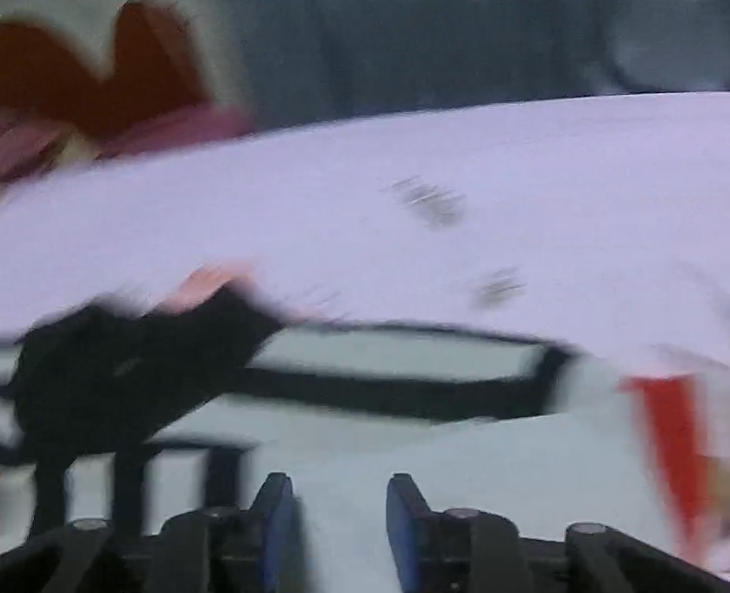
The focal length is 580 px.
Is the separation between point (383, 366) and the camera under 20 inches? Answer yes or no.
Yes
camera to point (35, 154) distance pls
About 53.9 inches
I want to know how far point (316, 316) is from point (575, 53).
About 50.8 inches
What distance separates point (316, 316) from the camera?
About 9.6 inches
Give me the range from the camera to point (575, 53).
About 49.5 inches
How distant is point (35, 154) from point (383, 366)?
About 60.1 inches
